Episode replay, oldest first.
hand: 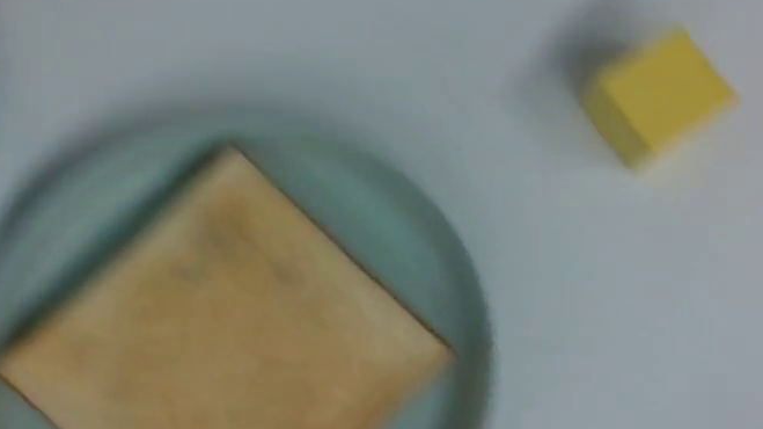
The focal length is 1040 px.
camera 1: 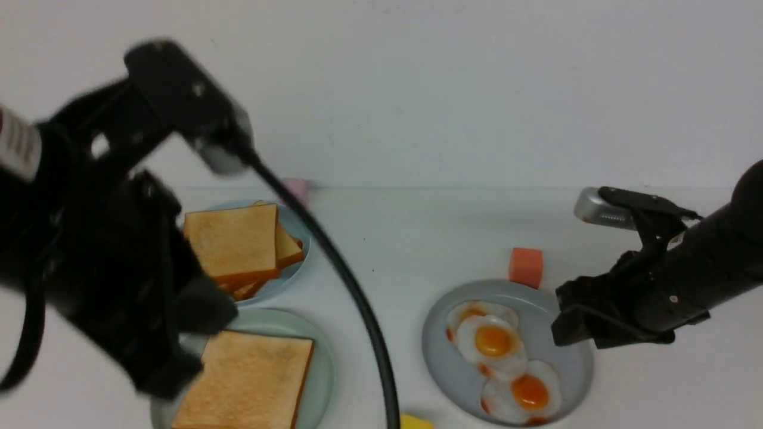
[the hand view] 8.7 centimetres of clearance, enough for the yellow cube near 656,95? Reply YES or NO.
YES
